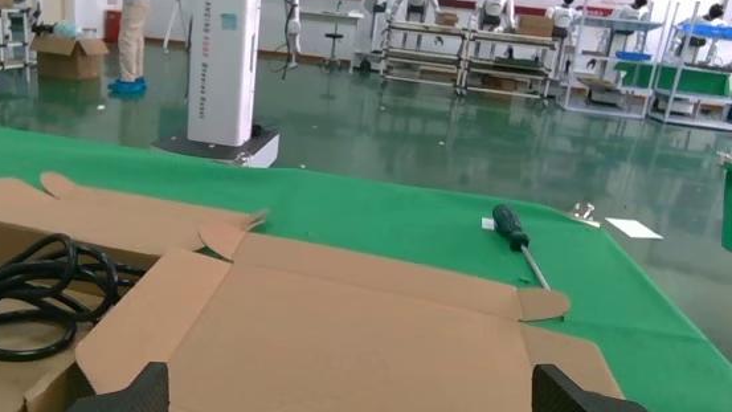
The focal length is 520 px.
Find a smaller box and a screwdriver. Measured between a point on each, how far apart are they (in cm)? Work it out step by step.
Smaller box: pixel (74, 58), depth ≈ 511.2 cm
Screwdriver: pixel (507, 223), depth ≈ 66.6 cm
Offset across the image ≈ 281.5 cm
Depth offset = 511.2 − 66.6 = 444.6 cm
Distance = √(offset across the image² + depth offset²) = √(281.5² + 444.6²) = 526.2 cm
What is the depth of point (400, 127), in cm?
442.7
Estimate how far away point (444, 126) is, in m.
4.620
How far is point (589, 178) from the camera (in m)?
3.616
